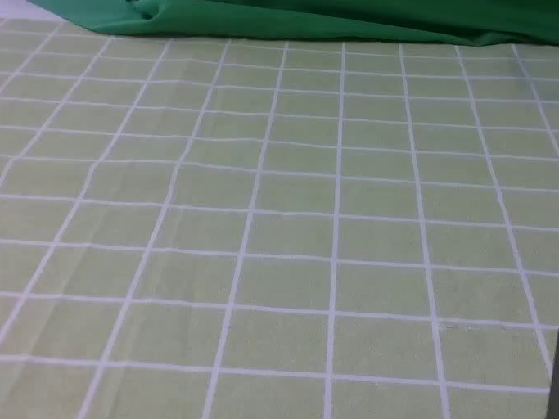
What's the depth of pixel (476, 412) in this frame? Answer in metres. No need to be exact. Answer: roughly 0.30 meters
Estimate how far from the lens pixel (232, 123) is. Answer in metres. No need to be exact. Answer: roughly 0.51 meters
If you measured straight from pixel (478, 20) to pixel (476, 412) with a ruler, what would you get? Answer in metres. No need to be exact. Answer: roughly 0.42 meters
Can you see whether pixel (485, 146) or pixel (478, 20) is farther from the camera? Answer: pixel (478, 20)
